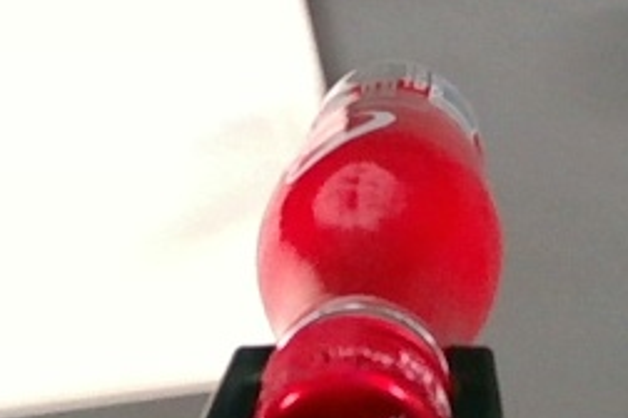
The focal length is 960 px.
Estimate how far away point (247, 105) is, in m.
0.464
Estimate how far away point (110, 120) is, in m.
0.472
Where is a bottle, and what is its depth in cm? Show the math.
Position in the image: (380, 232)
Edge pixels: (262, 298), (489, 307)
Apparent span = √((489 − 262)² + (307 − 298)²) = 227 px
True span ≈ 4.4 cm
Distance from the camera = focal length × true span / apparent span = 960 × 4.4 / 227 = 18.6 cm
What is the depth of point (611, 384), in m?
0.484
